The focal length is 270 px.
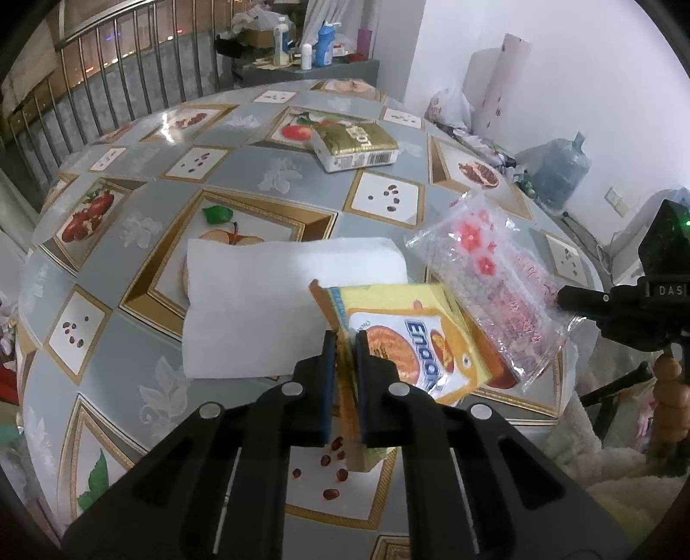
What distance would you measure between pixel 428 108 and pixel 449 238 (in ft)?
4.85

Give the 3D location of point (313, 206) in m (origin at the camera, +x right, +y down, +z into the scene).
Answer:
(-0.027, -0.055, 0.211)

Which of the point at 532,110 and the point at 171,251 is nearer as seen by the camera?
the point at 171,251

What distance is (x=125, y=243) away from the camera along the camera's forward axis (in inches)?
6.72

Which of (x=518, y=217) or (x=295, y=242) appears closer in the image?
(x=295, y=242)

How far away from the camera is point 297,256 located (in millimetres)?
174

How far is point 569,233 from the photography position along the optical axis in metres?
1.05

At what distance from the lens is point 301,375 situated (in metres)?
0.09

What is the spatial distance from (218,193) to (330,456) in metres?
0.22

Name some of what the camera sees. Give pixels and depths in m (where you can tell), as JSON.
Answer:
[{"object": "clear pink-flowered bag", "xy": [492, 284]}, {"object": "table", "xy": [276, 172], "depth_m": 0.233}, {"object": "yellow snack wrapper", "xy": [414, 340], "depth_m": 0.137}, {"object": "white tissue", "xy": [276, 293], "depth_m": 0.161}]

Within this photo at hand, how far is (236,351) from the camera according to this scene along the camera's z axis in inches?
5.49

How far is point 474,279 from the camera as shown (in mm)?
173

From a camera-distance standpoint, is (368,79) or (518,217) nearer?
(518,217)

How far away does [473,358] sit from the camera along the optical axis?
145 mm

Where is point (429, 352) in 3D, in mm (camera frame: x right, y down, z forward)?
(45, 43, 136)

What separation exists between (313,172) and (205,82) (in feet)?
7.32

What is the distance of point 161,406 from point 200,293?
7.7cm

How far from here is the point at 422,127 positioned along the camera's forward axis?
1.097 ft
